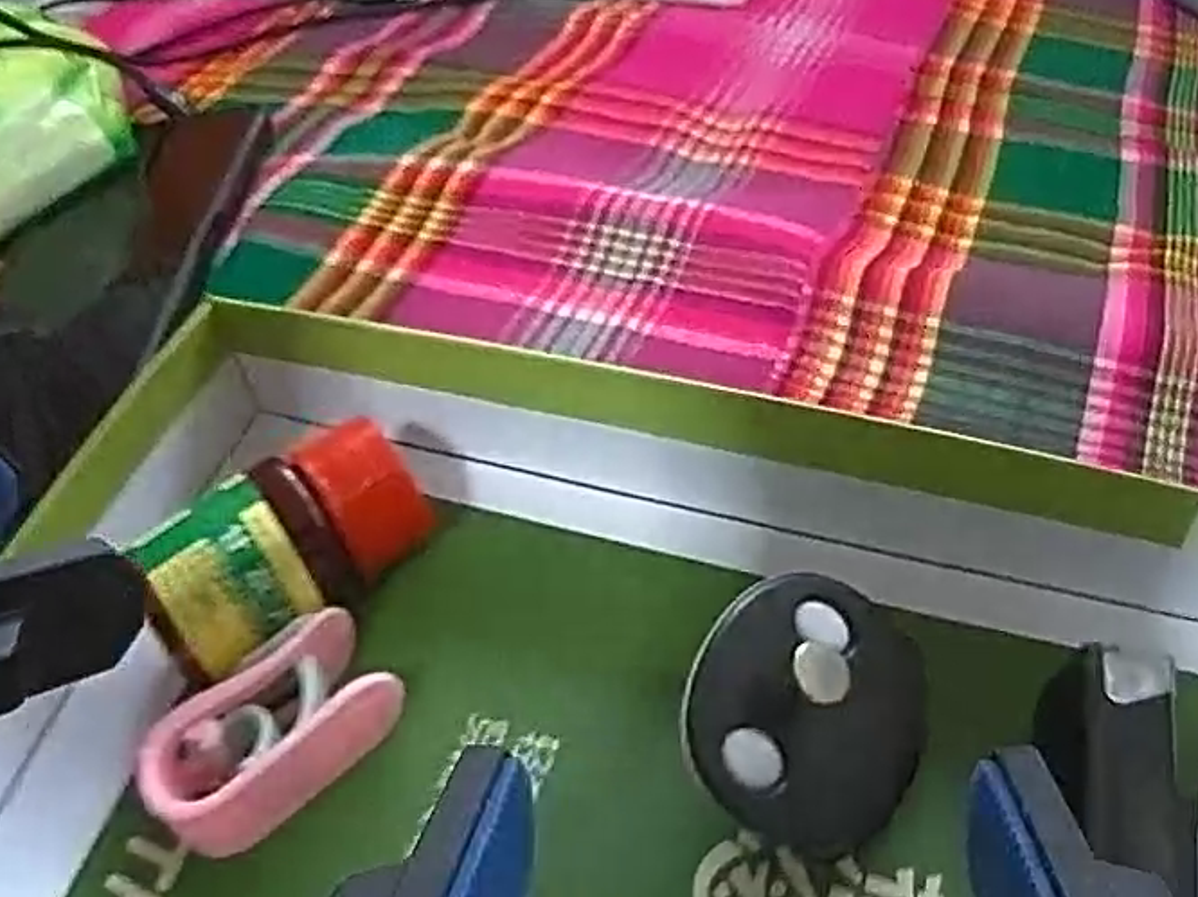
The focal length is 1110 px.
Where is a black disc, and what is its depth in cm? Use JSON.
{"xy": [801, 737], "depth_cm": 16.5}
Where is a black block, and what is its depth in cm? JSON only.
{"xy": [1128, 757], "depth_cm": 15.1}
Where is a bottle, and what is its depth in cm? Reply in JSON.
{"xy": [281, 538], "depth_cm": 17.9}
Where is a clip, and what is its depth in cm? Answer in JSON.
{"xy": [261, 748], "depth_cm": 16.9}
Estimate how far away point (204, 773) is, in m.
0.170
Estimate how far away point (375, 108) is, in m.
0.327
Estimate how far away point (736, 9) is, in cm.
36.3
